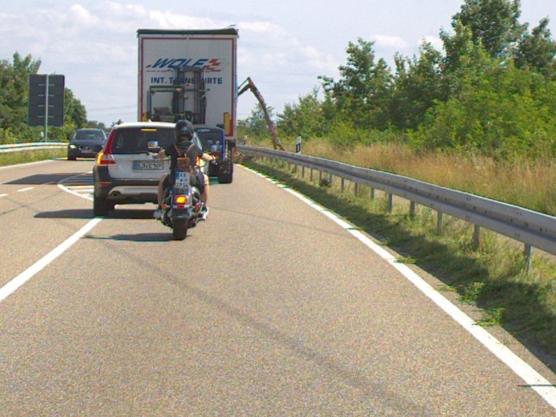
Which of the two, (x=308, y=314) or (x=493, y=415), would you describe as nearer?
(x=493, y=415)

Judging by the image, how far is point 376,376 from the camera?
45.8 feet

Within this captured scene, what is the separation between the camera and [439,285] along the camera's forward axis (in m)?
21.7

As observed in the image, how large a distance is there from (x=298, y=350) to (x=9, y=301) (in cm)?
471

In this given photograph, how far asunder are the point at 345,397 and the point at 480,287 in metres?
8.49

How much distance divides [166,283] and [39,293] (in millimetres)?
2063

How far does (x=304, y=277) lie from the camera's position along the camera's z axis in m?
22.8

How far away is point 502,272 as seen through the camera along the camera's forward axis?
72.3 ft

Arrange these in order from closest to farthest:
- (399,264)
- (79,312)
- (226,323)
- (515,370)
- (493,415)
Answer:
(493,415), (515,370), (226,323), (79,312), (399,264)

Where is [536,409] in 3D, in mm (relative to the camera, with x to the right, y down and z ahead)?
(1384, 1072, 12451)

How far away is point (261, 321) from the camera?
1783 centimetres

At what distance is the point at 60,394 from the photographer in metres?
12.9

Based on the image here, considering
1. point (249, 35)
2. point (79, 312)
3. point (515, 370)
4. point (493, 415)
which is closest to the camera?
point (493, 415)

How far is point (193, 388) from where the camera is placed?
1334 centimetres

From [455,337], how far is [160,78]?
4316 cm

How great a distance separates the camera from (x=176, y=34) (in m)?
59.6

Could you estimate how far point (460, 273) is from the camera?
23142mm

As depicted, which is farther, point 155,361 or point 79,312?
point 79,312

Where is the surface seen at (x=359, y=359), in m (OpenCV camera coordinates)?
(0.52, 0.96, 14.91)

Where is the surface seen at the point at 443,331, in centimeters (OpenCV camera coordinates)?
(121, 90, 1698)

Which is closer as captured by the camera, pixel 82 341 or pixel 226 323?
pixel 82 341

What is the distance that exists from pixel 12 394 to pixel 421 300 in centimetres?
755

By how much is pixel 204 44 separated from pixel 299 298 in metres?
40.0
